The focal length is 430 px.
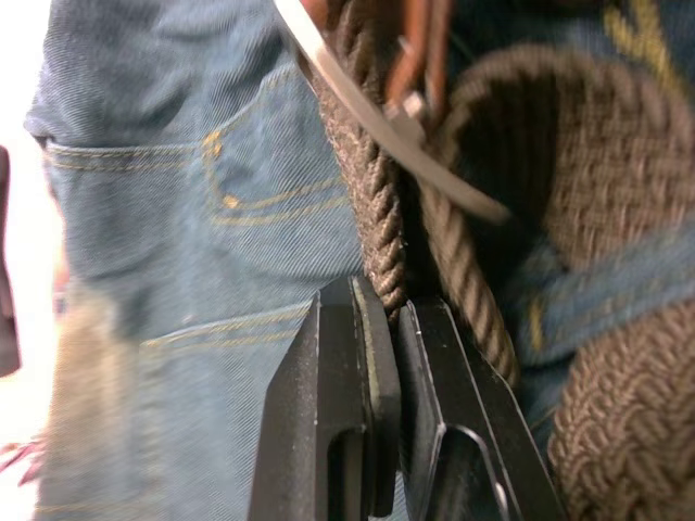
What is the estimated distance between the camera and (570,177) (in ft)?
0.241

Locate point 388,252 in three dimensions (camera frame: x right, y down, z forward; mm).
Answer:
(7, -1, 75)

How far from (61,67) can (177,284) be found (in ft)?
0.342

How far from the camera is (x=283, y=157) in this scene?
0.419ft

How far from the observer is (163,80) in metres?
0.182

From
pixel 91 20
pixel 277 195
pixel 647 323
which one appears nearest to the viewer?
pixel 647 323

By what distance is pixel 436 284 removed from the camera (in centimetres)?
7.8

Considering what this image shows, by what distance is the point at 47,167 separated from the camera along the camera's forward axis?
0.677 feet

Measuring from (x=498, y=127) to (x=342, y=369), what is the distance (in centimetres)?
4.7

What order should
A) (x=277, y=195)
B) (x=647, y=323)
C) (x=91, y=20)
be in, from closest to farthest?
(x=647, y=323)
(x=277, y=195)
(x=91, y=20)

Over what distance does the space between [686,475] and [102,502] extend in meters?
0.243

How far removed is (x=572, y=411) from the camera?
0.218 ft

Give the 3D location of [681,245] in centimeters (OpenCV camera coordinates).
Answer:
(4.8, -0.2, 6.1)

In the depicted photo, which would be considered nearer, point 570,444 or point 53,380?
point 570,444

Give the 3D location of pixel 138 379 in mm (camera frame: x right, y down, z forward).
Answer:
(-103, 61, 212)

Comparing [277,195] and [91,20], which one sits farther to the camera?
[91,20]

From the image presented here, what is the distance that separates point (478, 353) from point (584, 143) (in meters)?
0.039

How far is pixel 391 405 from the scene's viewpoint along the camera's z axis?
2.45 inches

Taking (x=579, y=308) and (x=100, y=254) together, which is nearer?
(x=579, y=308)

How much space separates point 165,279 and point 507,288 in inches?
6.44

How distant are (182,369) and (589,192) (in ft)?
0.578

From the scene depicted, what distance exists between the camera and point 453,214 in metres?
0.071

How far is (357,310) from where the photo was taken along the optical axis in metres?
0.073
